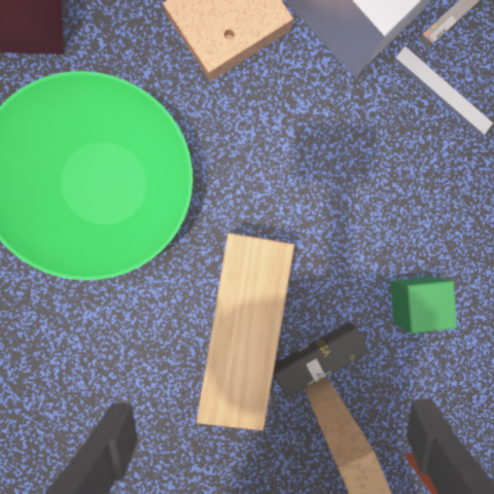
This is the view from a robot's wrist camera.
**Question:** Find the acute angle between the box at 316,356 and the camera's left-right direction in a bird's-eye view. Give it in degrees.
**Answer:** 28

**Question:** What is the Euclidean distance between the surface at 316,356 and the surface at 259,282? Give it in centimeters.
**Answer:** 7.0

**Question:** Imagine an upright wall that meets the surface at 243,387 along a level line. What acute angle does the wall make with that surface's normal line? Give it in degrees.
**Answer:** 0

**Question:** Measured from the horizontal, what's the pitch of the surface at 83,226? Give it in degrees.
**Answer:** 37

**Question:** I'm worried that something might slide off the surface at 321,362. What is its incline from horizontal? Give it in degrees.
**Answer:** 0

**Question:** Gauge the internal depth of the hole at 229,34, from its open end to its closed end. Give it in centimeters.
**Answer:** 0.7

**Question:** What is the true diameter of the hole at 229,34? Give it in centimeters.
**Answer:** 0.7

